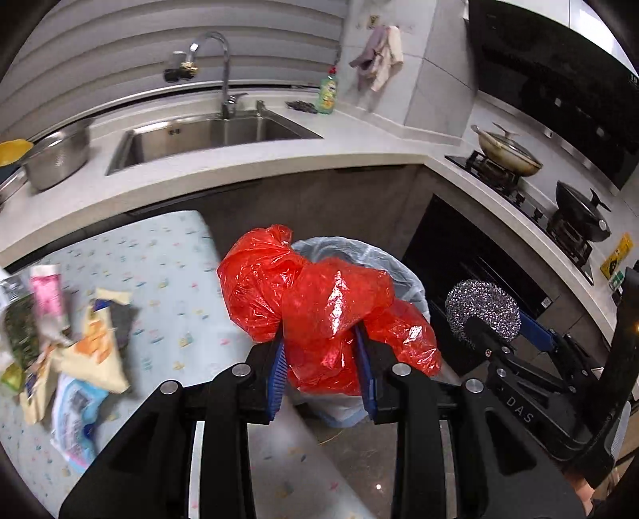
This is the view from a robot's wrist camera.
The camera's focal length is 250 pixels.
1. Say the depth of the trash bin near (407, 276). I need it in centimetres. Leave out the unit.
39.0
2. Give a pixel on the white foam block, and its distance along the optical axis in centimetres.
Not in the image.
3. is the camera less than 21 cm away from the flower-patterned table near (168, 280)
No.
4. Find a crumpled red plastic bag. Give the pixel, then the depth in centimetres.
(316, 304), 10.9 cm
